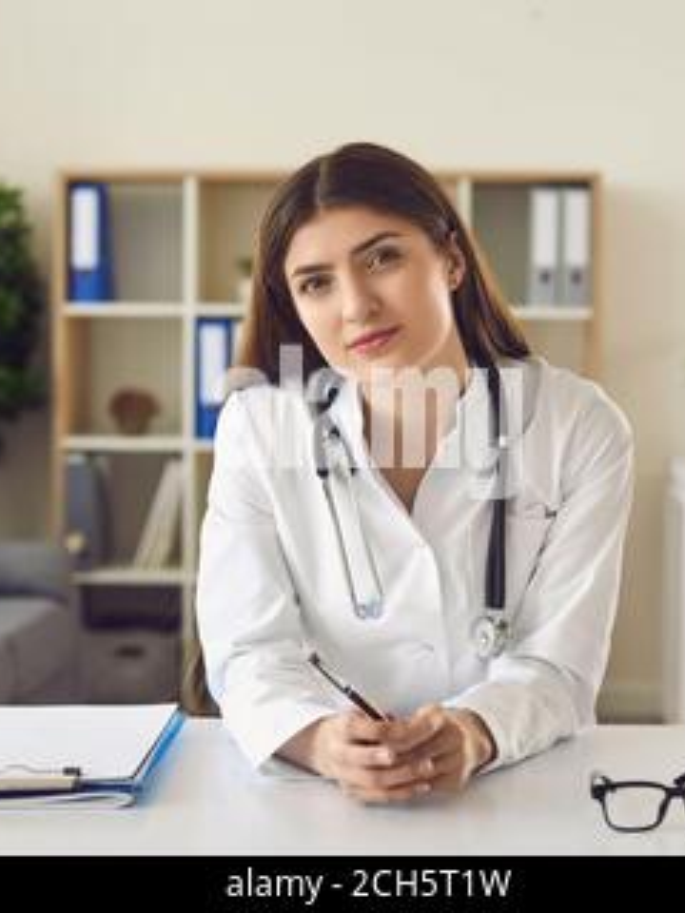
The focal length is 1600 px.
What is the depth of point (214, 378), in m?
4.164
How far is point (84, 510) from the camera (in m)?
4.238
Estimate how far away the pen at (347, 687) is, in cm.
134.7
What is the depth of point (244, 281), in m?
4.336
